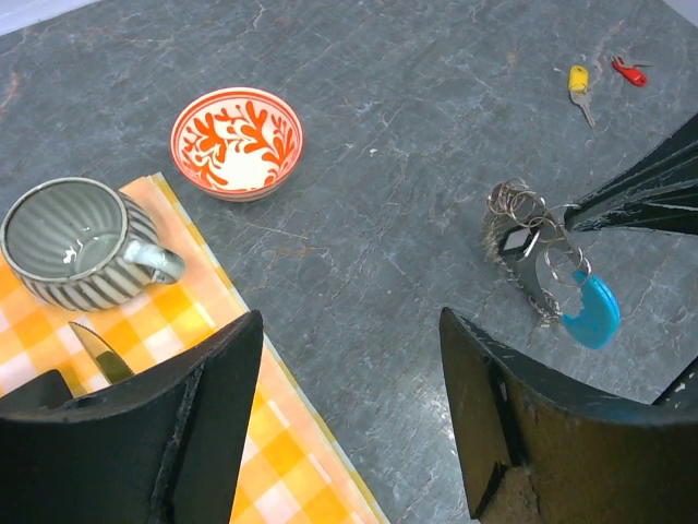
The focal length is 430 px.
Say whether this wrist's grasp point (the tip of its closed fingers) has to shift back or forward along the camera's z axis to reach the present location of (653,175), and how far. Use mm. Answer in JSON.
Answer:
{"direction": "forward", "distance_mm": 62}

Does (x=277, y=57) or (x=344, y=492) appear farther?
(x=277, y=57)

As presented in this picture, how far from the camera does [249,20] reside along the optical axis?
0.507 meters

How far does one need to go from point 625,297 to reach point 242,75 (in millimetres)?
461

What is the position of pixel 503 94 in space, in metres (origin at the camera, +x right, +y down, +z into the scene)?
(0.173, -0.197, 0.497)

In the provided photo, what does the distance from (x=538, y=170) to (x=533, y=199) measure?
0.223m

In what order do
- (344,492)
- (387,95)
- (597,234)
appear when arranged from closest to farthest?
(344,492) < (597,234) < (387,95)

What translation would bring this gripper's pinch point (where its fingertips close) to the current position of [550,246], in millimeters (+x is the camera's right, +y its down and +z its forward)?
(124, -29, 118)

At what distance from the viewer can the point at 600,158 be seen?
0.474 metres

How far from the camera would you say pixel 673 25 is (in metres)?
0.569

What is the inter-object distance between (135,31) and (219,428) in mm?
536

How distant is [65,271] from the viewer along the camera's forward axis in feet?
1.134

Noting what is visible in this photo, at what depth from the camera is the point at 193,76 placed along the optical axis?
468mm

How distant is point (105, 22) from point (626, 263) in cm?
62.7

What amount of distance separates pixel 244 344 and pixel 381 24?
20.19 inches

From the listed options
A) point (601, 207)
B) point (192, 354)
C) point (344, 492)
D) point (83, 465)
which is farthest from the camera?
point (344, 492)

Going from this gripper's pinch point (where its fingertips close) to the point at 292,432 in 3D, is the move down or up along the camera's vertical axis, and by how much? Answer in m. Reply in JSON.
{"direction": "down", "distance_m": 0.115}

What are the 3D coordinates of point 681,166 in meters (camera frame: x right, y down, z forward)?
(0.156, -0.046, 0.202)

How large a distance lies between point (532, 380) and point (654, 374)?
1.274ft

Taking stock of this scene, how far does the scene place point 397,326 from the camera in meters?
0.382

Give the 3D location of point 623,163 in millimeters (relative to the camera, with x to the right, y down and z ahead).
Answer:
(300, -112, 474)

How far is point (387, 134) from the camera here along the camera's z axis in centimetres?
46.0

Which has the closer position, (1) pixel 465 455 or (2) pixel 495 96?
(1) pixel 465 455

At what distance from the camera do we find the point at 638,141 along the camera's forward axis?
1.600ft

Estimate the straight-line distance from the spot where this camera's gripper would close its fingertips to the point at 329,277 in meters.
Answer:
0.245

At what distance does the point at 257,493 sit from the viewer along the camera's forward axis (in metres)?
0.319
